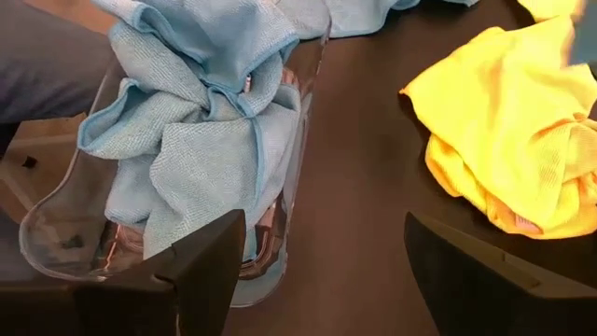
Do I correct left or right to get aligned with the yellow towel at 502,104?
right
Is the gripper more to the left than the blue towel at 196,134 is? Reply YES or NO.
NO
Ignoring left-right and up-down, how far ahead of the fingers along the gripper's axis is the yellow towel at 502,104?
23.4 cm
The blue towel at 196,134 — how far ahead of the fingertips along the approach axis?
10.8 cm
